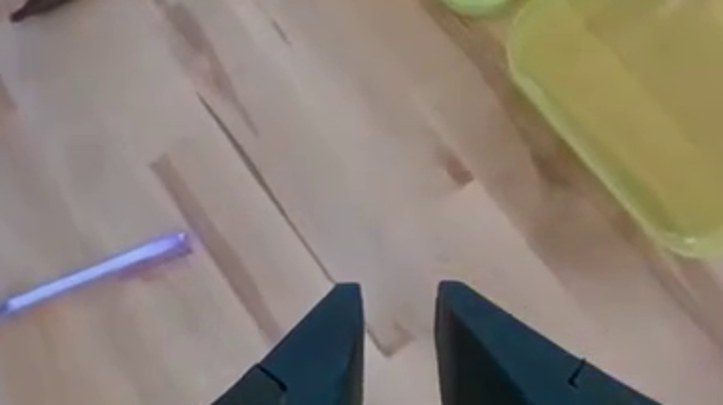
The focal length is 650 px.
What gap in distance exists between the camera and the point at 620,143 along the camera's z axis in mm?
304

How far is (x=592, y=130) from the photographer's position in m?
0.307

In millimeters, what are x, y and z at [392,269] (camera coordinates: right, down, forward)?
(15, 32, 317)

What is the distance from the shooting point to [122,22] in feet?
1.168

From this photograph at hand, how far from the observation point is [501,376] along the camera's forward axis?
0.247 feet

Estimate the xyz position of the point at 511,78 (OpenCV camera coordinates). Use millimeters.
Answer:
(73, -60, 317)

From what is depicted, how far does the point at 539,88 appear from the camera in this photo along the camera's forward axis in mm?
313

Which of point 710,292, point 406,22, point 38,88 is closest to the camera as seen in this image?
point 710,292

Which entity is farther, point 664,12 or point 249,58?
point 249,58

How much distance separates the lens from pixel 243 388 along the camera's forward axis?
0.225ft

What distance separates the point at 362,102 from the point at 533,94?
3.29 inches

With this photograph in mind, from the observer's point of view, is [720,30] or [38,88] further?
[38,88]

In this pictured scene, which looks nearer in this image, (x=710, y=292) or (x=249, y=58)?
(x=710, y=292)

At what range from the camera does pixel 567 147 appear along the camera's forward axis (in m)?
0.309

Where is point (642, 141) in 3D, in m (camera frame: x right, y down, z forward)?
(0.131, -0.028, 0.303)

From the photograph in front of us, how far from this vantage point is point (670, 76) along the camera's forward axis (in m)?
0.303

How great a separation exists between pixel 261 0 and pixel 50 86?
0.426 feet

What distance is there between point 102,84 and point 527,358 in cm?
33.2

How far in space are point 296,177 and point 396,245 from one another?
6.1 cm

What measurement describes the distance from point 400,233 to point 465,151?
0.051 metres

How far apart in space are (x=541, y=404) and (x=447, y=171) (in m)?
0.254

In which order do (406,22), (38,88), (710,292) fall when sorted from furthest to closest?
(38,88) > (406,22) > (710,292)

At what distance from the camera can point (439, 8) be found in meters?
0.327
